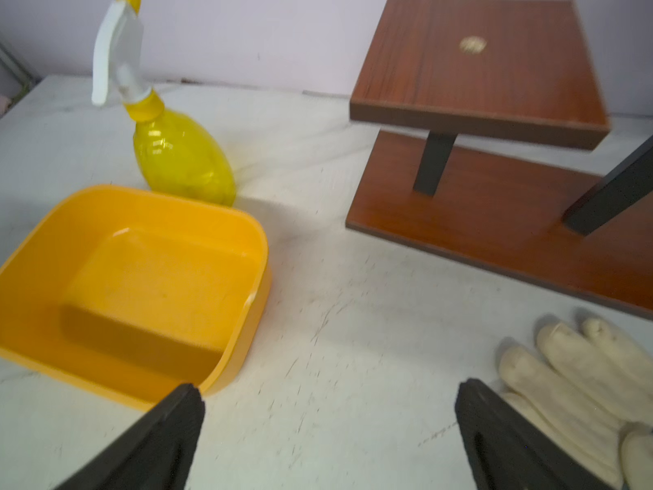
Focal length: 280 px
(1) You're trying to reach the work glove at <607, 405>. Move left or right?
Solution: right
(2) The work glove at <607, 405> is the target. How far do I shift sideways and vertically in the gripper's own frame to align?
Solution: right 22.4 centimeters, down 12.1 centimeters
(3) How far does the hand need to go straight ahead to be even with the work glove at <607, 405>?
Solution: 8.1 centimeters
